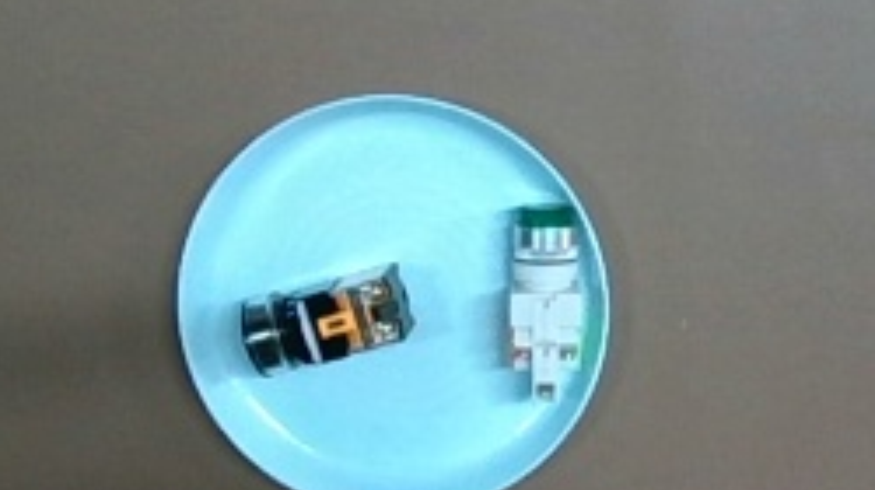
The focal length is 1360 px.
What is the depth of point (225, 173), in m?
0.573
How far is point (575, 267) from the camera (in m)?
0.570
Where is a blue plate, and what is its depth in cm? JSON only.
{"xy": [372, 446], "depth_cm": 60.8}
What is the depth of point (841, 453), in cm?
61.3
